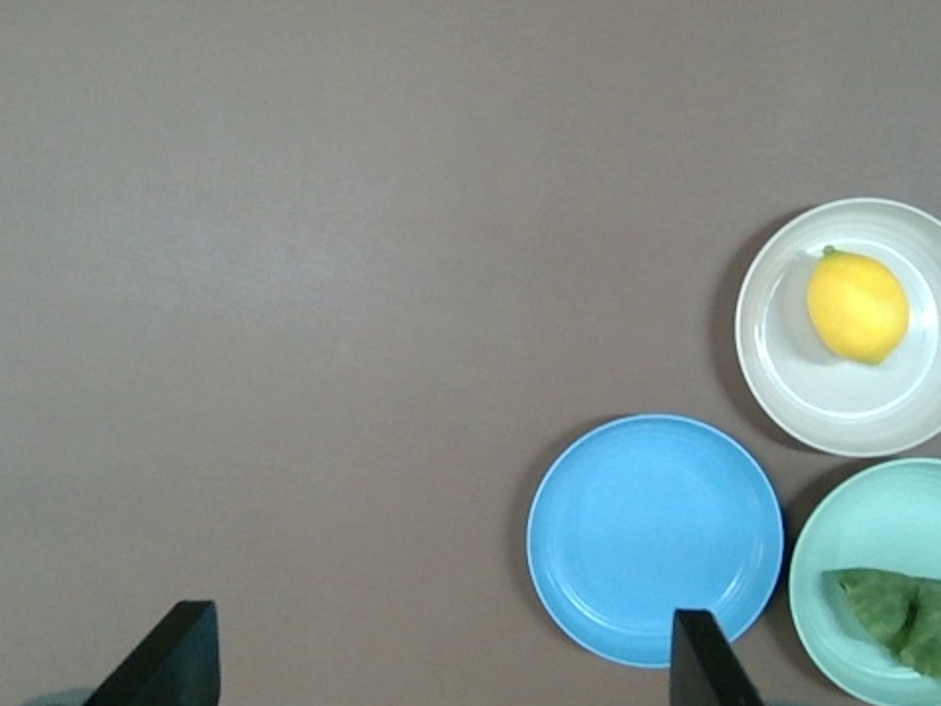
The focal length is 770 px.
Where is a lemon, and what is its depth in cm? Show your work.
Pixel: (856, 298)
Edges: (808, 291), (908, 324)
Span in pixels = √((908 − 808)² + (324 − 291)²) = 105 px
Actual span ≈ 7.4 cm
Depth = focal length × actual span ÷ span in pixels = 770 × 7.4 ÷ 105 = 54.3 cm
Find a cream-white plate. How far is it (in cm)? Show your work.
Pixel: (848, 407)
Edges: (864, 199), (864, 455)
Span in pixels = 455 − 199 = 256 px
Actual span ≈ 19.9 cm
Depth = focal length × actual span ÷ span in pixels = 770 × 19.9 ÷ 256 = 59.9 cm
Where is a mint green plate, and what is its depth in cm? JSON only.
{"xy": [918, 516], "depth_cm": 60.6}
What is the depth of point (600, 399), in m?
0.619
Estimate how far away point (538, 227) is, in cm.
61.6
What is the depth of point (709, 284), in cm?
61.4
